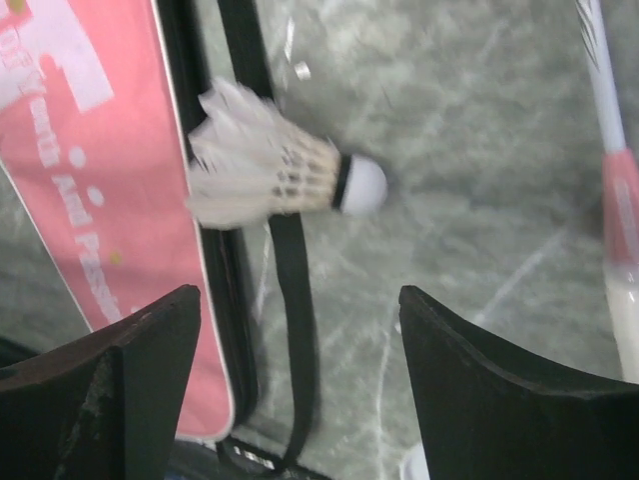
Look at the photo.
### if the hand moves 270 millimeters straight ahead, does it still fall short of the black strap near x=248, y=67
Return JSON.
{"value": false}

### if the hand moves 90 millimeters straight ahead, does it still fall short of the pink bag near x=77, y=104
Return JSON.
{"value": true}

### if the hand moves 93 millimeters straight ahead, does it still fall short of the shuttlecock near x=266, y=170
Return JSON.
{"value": false}

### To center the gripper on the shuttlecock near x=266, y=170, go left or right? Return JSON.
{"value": "left"}

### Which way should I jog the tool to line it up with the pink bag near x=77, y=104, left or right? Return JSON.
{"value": "left"}

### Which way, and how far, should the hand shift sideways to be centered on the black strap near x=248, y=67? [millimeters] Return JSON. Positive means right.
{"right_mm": -27}

